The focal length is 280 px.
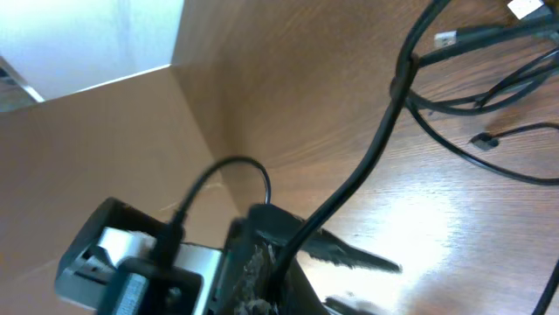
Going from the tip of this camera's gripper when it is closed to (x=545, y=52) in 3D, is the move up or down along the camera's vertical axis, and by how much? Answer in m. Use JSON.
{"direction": "up", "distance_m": 0.104}

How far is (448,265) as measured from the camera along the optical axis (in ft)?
1.061

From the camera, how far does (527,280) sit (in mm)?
257

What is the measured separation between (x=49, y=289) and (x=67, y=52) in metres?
0.594

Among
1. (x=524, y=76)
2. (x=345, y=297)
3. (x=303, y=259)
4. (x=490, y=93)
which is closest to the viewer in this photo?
(x=524, y=76)

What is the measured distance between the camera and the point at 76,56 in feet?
2.167

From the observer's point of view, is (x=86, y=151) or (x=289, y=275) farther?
(x=86, y=151)

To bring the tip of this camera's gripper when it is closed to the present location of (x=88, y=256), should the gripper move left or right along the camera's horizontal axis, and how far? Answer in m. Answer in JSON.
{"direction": "left", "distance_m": 0.125}

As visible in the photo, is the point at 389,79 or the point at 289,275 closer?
the point at 289,275

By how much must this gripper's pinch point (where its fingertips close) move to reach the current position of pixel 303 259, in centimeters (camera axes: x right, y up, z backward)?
(6.2, -20.6, -56.9)

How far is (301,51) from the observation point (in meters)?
0.379

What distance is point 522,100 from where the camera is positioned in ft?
0.675

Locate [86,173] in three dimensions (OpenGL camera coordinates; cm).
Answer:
(-53.6, -4.8, -79.0)

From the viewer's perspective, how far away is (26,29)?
0.517 meters

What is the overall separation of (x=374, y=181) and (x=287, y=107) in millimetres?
182

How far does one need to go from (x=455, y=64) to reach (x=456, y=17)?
3.5 centimetres

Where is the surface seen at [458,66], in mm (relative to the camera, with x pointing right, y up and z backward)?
(150, 74, -231)

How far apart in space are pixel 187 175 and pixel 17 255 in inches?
17.99

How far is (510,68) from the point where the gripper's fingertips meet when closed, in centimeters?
22.5

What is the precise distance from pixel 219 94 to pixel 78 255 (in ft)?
1.743

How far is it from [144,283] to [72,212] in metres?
0.805

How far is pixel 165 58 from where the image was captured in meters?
0.862

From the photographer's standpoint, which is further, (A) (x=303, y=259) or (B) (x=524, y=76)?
(A) (x=303, y=259)

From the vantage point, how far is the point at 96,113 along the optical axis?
81.9cm

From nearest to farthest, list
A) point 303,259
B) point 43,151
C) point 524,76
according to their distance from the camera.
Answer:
point 524,76 → point 303,259 → point 43,151

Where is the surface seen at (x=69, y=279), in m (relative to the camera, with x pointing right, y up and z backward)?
(-0.139, -0.082, -0.187)

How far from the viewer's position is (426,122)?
27.3 centimetres
